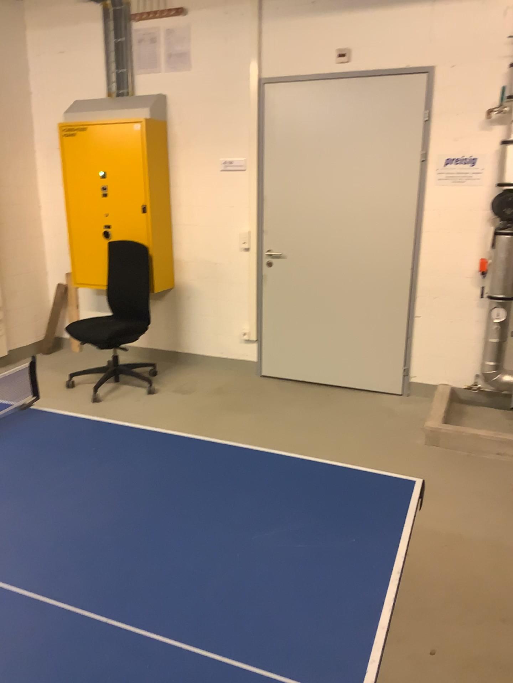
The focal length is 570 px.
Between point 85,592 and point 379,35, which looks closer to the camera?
point 85,592

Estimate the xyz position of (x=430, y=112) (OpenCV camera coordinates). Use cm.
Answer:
(114, -145, 369)

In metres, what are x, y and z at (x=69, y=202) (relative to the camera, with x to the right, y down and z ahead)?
(-1.50, -1.06, 4.57)

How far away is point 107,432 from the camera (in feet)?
5.92

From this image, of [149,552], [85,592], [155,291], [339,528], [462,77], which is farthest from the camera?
[155,291]

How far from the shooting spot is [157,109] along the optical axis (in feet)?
14.4

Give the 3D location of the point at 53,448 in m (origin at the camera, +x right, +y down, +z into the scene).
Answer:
(-0.60, 0.34, 1.70)

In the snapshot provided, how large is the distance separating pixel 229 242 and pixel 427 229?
1.50 meters

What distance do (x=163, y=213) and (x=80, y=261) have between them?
2.63ft

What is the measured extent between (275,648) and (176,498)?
53cm

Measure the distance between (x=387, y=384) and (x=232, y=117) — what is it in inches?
90.6

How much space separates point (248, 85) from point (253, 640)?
3903 mm

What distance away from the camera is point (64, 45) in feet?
15.3

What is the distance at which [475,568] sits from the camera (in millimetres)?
2322

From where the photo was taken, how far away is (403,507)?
139 centimetres

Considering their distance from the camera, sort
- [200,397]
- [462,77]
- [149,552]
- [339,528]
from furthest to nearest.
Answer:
[200,397]
[462,77]
[339,528]
[149,552]

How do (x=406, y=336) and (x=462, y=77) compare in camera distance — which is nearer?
(x=462, y=77)

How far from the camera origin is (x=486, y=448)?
3334 millimetres

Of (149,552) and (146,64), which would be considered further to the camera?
(146,64)

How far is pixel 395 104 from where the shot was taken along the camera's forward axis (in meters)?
3.77

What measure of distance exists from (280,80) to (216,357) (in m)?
2.21

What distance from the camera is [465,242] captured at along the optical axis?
3811 millimetres

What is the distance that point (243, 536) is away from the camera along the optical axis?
4.20 feet
